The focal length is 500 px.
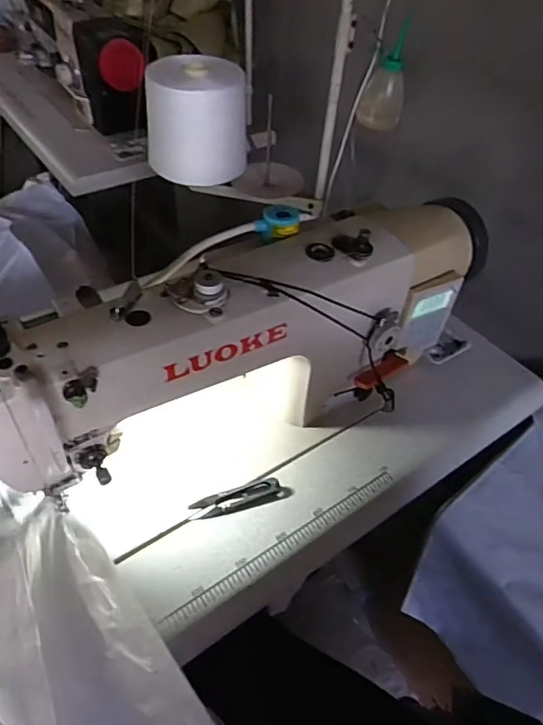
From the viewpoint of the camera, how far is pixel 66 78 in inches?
46.47

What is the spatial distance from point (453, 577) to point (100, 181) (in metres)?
1.031

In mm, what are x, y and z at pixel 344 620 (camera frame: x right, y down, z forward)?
(182, 645, 1257)

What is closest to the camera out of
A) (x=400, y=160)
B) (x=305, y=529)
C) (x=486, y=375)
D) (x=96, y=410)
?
(x=96, y=410)

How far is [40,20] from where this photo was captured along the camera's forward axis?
4.080ft

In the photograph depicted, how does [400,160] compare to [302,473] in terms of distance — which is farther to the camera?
[400,160]

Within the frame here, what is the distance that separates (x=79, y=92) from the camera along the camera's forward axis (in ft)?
3.895

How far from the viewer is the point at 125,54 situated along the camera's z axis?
1.086 metres

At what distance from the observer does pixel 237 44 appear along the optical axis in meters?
1.185

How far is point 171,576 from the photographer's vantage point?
19.55 inches

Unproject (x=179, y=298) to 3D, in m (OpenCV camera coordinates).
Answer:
(-0.080, -0.056, 0.443)

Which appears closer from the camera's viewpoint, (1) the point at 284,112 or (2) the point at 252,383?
(2) the point at 252,383

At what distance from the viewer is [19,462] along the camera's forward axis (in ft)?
1.317

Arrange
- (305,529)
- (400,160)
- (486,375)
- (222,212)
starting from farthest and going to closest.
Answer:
(222,212) → (400,160) → (486,375) → (305,529)

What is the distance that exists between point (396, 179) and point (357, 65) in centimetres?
43.7

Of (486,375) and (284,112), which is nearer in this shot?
(486,375)

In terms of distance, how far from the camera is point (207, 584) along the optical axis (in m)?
0.500

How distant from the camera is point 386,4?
70.4 cm

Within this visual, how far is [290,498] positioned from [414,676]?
33.49 inches

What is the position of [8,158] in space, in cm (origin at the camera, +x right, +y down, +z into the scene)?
(-112.1, -86.7, 214.9)

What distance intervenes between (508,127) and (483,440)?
57.5 cm

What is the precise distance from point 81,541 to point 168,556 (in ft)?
0.282

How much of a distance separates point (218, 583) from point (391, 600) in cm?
84.3
